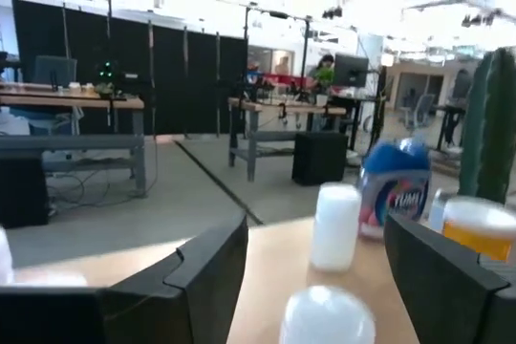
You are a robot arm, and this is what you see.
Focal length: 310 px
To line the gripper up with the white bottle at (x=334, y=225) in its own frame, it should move 19 mm right and 56 mm down.
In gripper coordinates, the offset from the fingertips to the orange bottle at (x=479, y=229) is 106 mm right, 43 mm down and 74 mm forward.
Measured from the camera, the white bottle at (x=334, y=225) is 226 mm away.
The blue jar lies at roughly 274 mm from the camera.
